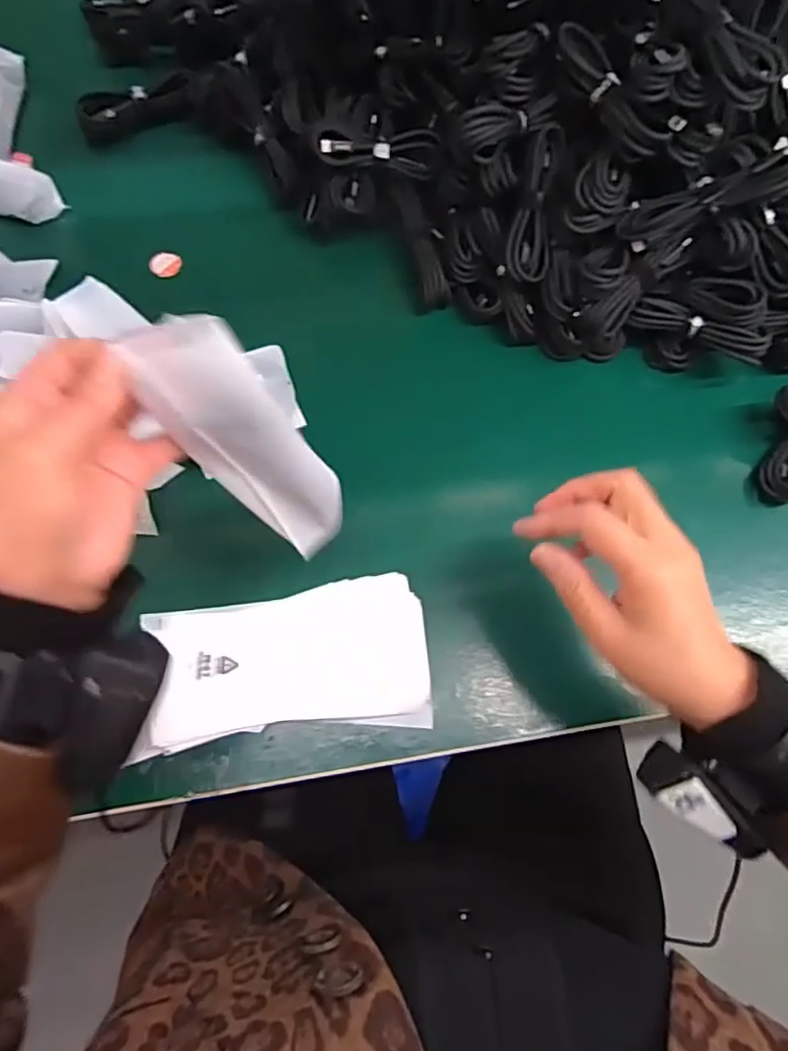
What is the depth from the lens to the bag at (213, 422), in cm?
30.7
